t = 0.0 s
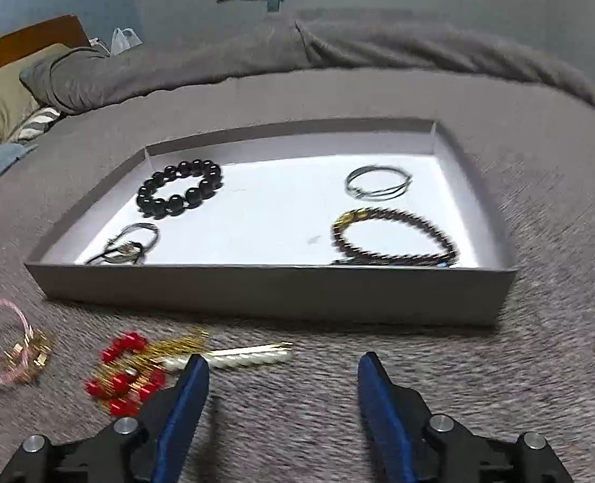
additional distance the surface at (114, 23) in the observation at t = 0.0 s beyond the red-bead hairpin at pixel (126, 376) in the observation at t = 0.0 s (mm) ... 1518
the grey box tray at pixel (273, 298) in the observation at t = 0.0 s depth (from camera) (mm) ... 143
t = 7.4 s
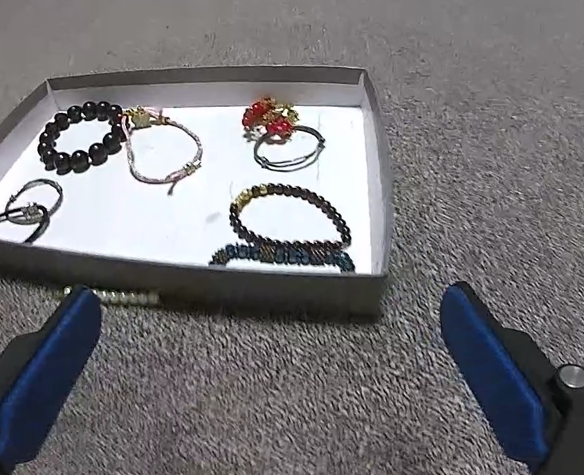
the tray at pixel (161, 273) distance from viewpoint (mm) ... 197
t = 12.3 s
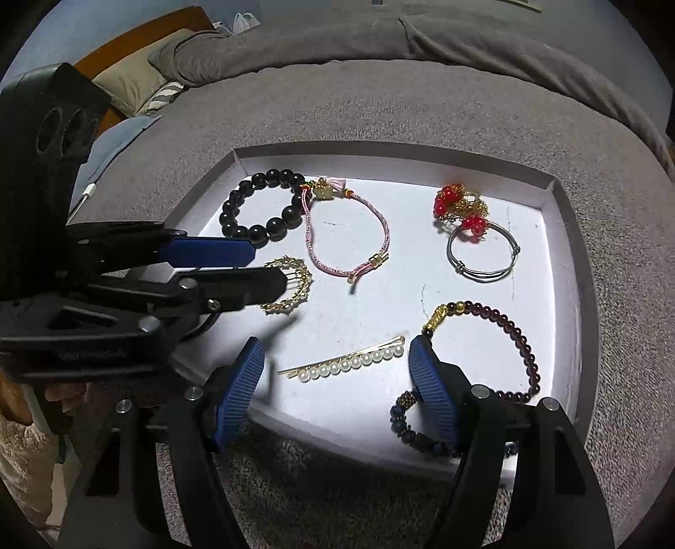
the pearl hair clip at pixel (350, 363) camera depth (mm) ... 129
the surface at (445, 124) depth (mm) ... 241
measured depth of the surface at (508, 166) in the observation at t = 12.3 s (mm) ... 144
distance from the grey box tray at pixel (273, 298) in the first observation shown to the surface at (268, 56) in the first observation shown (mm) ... 730
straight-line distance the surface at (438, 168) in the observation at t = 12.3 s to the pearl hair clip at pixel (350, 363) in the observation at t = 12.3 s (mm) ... 150
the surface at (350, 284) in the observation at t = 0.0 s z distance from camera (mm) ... 130
